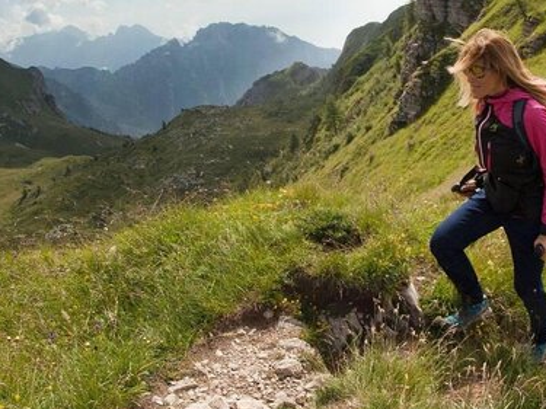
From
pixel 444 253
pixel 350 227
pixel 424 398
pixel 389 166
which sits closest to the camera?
pixel 424 398

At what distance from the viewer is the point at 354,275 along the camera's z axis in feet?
24.9

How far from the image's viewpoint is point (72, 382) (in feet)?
20.3

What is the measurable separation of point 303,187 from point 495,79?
392 centimetres

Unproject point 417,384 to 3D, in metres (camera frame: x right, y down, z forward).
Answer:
(1.16, 1.38, 5.59)

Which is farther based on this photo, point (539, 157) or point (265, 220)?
point (265, 220)

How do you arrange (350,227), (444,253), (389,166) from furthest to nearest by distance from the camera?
(389,166)
(350,227)
(444,253)

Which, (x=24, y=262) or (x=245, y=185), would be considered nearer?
(x=24, y=262)

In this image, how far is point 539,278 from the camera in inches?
258

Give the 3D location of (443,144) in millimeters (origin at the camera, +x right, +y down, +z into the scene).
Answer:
(13720, -4764, 53747)

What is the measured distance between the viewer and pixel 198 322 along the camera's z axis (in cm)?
752

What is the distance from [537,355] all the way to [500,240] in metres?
2.24

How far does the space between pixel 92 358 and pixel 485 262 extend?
14.0 feet

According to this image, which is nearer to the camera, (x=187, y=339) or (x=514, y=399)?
(x=514, y=399)

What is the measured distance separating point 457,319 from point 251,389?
212cm

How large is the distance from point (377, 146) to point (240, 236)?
71.1 meters

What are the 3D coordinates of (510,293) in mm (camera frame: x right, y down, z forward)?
(2611, 953, 7492)

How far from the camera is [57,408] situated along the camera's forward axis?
5.82 m

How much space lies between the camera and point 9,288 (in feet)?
29.1

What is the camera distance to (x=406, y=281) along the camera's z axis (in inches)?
296

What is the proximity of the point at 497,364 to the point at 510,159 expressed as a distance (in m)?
1.79

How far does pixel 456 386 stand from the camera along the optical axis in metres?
6.20

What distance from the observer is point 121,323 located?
7.68 m
